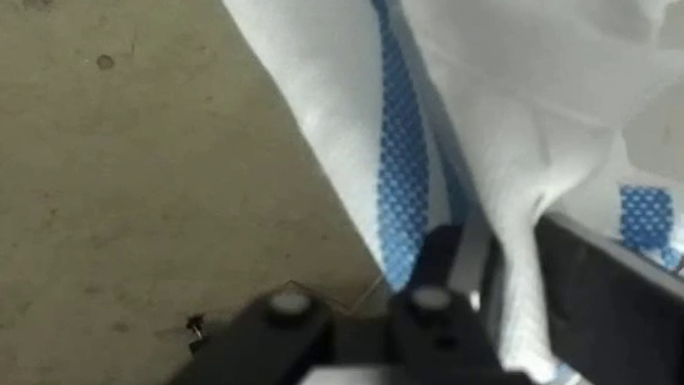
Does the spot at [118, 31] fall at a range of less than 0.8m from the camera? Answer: Nope
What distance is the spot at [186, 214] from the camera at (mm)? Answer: 2181mm
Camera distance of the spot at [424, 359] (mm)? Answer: 113mm
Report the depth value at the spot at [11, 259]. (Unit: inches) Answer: 85in
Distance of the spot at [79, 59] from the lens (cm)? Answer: 173cm
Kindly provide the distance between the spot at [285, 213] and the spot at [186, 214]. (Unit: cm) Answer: 25cm
